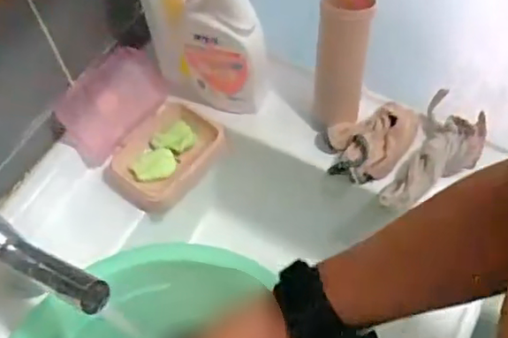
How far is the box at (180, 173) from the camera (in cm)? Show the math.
Opposite edges: (203, 115), (126, 200)
True size: about 13.4 cm
Apparent size = sqrt((203 - 126)^2 + (200 - 115)^2) = 115 px
Focal length: about 610 px
Depth = focal length * true size / apparent size = 610 * 13.4 / 115 = 71.1 cm
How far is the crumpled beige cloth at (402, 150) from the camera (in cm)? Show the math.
Opposite edges: (341, 176), (484, 112)
True size: about 17.8 cm
Apparent size = sqrt((484 - 341)^2 + (176 - 112)^2) = 157 px
Depth = focal length * true size / apparent size = 610 * 17.8 / 157 = 69.2 cm
